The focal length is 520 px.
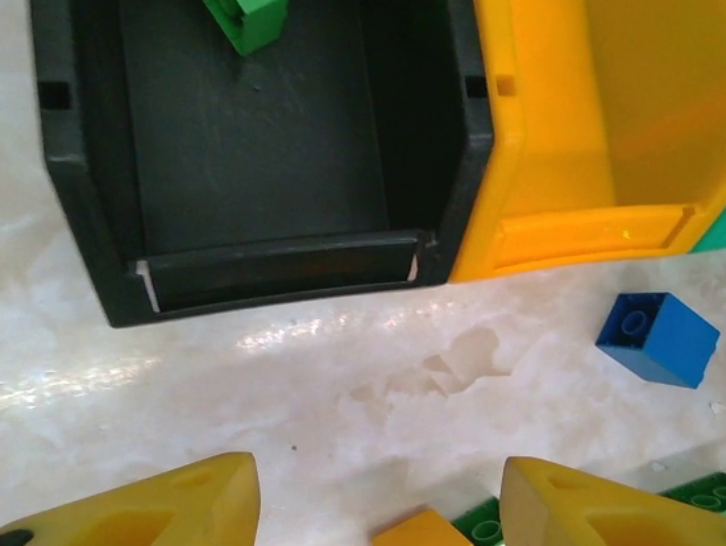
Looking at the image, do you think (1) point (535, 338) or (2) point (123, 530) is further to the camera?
(1) point (535, 338)

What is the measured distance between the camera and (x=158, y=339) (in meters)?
0.20

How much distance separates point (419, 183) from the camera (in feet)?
0.62

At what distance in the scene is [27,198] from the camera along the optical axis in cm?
19.5

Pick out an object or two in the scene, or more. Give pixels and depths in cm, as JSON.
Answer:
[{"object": "table", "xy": [121, 380], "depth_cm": 20.0}, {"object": "black bin", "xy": [82, 169], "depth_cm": 12.7}, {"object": "green brick", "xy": [243, 4], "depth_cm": 18.4}]

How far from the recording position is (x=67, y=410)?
0.19 meters

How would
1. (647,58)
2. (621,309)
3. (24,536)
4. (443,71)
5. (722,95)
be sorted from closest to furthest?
(24,536) → (443,71) → (722,95) → (647,58) → (621,309)

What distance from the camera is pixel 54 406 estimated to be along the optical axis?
19.3 cm

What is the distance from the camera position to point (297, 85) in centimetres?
22.0

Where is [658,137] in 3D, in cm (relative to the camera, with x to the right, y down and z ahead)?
(13.4, -6.1, 23.2)

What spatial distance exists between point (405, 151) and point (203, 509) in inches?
6.18

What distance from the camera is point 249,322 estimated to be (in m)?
0.21

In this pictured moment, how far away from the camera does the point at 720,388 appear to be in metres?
0.28

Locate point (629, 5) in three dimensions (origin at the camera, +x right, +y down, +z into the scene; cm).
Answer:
(12.4, -12.4, 24.0)

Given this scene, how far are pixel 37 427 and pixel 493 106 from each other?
0.20 metres

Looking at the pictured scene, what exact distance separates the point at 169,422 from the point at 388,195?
128 mm

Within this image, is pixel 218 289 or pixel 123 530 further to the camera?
pixel 218 289

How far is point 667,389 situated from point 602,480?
23.6 cm
